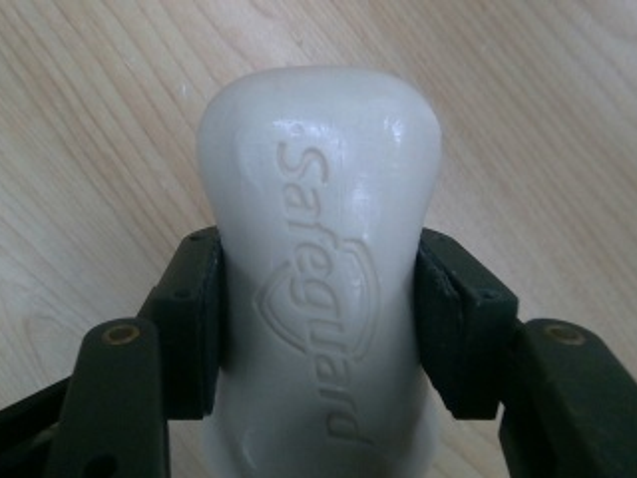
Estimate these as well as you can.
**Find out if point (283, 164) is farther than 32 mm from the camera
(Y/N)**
Y

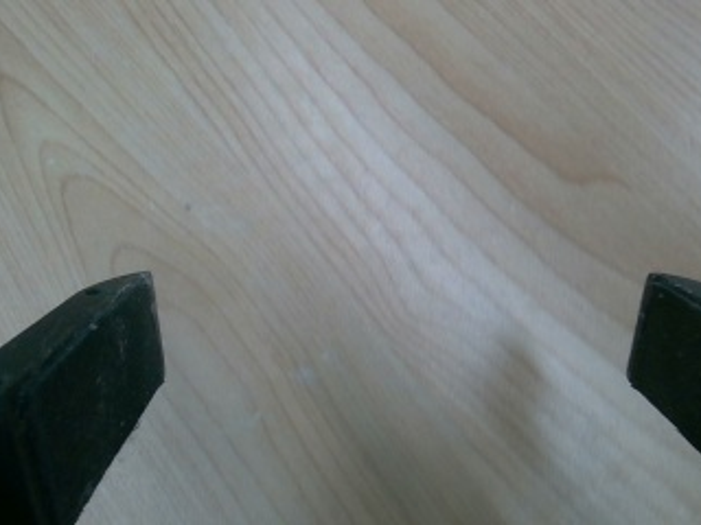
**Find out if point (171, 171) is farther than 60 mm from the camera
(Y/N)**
Y

